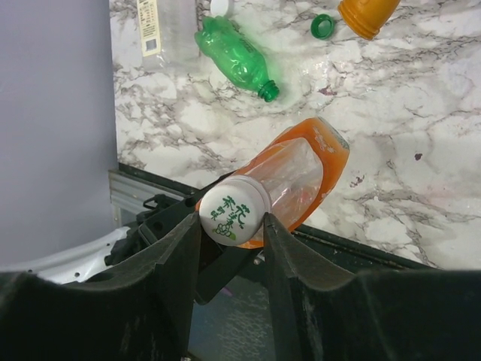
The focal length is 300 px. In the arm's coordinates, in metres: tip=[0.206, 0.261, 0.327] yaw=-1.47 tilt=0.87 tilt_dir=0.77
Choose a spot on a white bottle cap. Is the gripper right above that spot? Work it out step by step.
White bottle cap: at (234, 212)
Where the gripper would land: (231, 221)
Gap right in the image ≈ 0.008 m
Gap up in the image ≈ 0.008 m
Image right, in the arm's axes = (cos(yaw), sin(yaw)) = (cos(-1.47), sin(-1.47)) = (0.101, -0.995)
Image up, in the arm's axes = (-sin(yaw), cos(yaw)) = (0.995, 0.101)
Move = gap right × image right + gap up × image up = 0.008 × (0.101, -0.995) + 0.008 × (0.995, 0.101) = (0.009, -0.007) m
Goal = tip + move = (0.206, 0.261) + (0.009, -0.007) = (0.215, 0.254) m
Length of the move = √(0.009² + (-0.007)²) = 0.011 m
Lined up (within 0.02 m)? 0.011 < 0.02, so yes
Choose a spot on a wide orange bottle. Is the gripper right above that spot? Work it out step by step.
Wide orange bottle: at (300, 180)
Where the gripper would land: (231, 221)
Gap right in the image ≈ 0.016 m
Gap up in the image ≈ 0.015 m
Image right, in the arm's axes = (cos(yaw), sin(yaw)) = (cos(-1.47), sin(-1.47)) = (0.101, -0.995)
Image up, in the arm's axes = (-sin(yaw), cos(yaw)) = (0.995, 0.101)
Move = gap right × image right + gap up × image up = 0.016 × (0.101, -0.995) + 0.015 × (0.995, 0.101) = (0.017, -0.014) m
Goal = tip + move = (0.206, 0.261) + (0.017, -0.014) = (0.223, 0.247) m
Length of the move = √(0.017² + (-0.014)²) = 0.022 m
Lined up (within 0.02 m)? 0.022 ≥ 0.02, so no
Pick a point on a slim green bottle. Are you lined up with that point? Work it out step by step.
Slim green bottle: at (237, 55)
Where the gripper would land: (231, 221)
Gap right in the image ≈ -0.188 m (measured parallel to the ground, though from here the point appears right of the landing spot)
Gap up in the image ≈ 0.139 m
Image right, in the arm's axes = (cos(yaw), sin(yaw)) = (cos(-1.47), sin(-1.47)) = (0.101, -0.995)
Image up, in the arm's axes = (-sin(yaw), cos(yaw)) = (0.995, 0.101)
Move = gap right × image right + gap up × image up = -0.188 × (0.101, -0.995) + 0.139 × (0.995, 0.101) = (0.119, 0.201) m
Goal = tip + move = (0.206, 0.261) + (0.119, 0.201) = (0.325, 0.462) m
Length of the move = √(0.119² + 0.201²) = 0.234 m
Lined up (within 0.02 m)? 0.234 ≥ 0.02, so no
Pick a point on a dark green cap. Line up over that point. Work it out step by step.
Dark green cap: at (324, 25)
Where the gripper would land: (231, 221)
Gap right in the image ≈ -0.078 m (measured parallel to the ground, though from here the point appears right of the landing spot)
Gap up in the image ≈ 0.170 m
Image right, in the arm's axes = (cos(yaw), sin(yaw)) = (cos(-1.47), sin(-1.47)) = (0.101, -0.995)
Image up, in the arm's axes = (-sin(yaw), cos(yaw)) = (0.995, 0.101)
Move = gap right × image right + gap up × image up = -0.078 × (0.101, -0.995) + 0.170 × (0.995, 0.101) = (0.161, 0.095) m
Goal = tip + move = (0.206, 0.261) + (0.161, 0.095) = (0.367, 0.356) m
Length of the move = √(0.161² + 0.095²) = 0.187 m
Lined up to begin with (within 0.02 m)? 0.187 ≥ 0.02, so no
